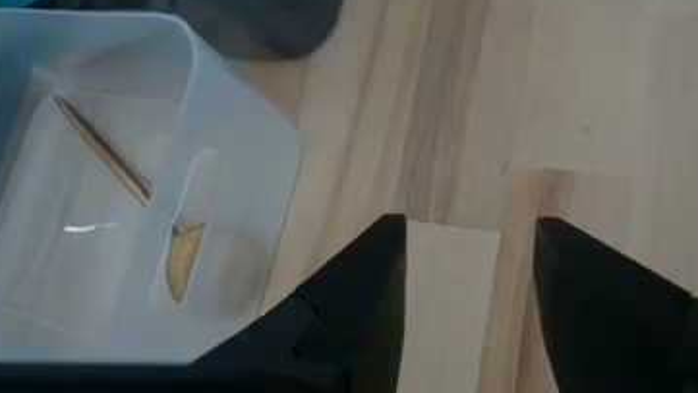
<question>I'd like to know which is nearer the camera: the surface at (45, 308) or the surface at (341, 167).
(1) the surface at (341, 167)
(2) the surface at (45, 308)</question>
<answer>1</answer>
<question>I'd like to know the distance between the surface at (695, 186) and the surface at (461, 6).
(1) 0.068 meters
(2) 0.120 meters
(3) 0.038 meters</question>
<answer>2</answer>
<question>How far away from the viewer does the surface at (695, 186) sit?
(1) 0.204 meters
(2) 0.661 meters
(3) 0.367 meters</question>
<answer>1</answer>
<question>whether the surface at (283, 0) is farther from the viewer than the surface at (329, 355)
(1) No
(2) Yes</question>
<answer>2</answer>
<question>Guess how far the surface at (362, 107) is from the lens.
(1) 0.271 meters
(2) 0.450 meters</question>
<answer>1</answer>
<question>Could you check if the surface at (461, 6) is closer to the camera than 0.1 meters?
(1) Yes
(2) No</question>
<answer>2</answer>
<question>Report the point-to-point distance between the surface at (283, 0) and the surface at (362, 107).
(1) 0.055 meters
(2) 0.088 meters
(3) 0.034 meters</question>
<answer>1</answer>
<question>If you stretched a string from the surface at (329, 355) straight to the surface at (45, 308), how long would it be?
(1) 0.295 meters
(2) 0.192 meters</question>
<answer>1</answer>
